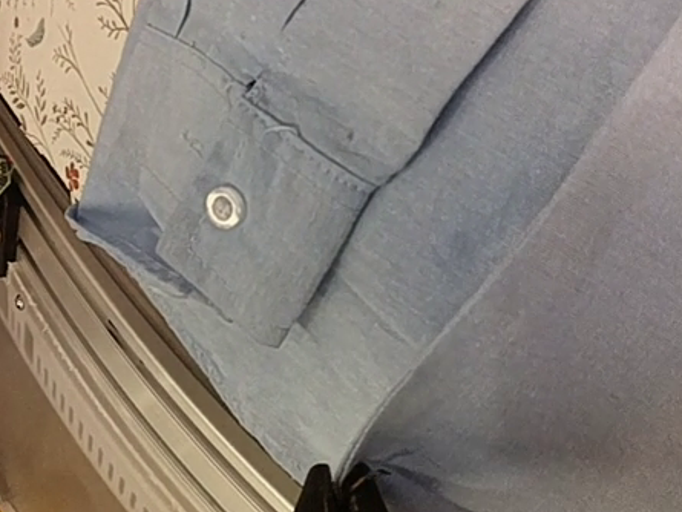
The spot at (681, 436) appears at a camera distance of 97mm.
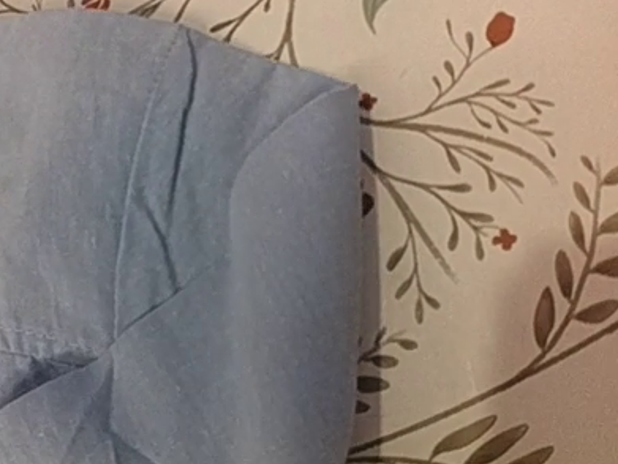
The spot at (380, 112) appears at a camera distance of 108mm.
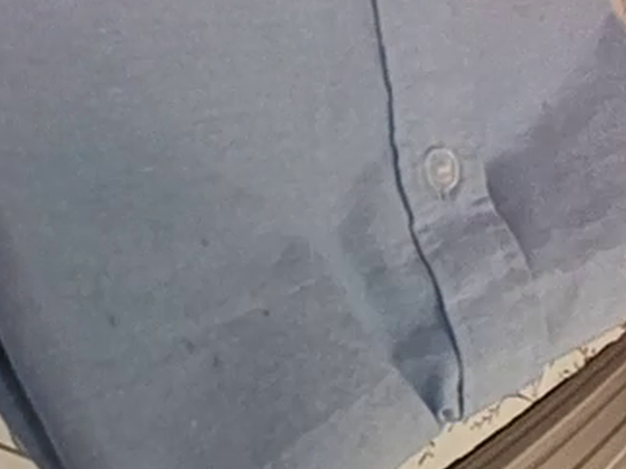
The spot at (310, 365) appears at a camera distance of 147mm.
